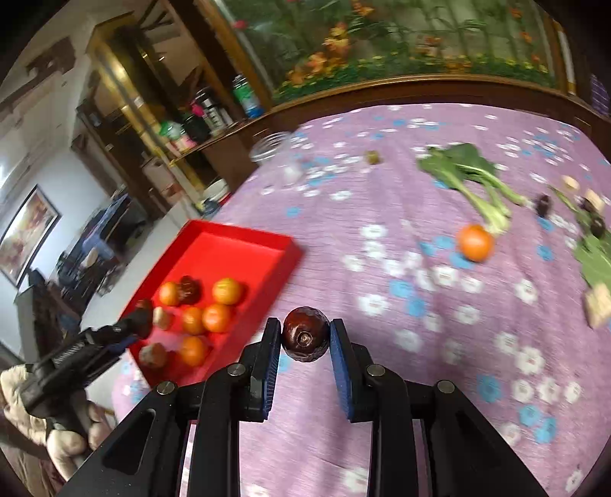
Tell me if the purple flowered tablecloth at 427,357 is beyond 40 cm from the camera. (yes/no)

No.

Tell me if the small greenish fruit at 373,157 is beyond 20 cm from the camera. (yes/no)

Yes.

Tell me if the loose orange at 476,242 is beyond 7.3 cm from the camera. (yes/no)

Yes.

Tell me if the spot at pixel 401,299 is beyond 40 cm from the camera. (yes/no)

No.

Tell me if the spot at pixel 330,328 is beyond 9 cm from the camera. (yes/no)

Yes.

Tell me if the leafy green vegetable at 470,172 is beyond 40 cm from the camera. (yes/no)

No.

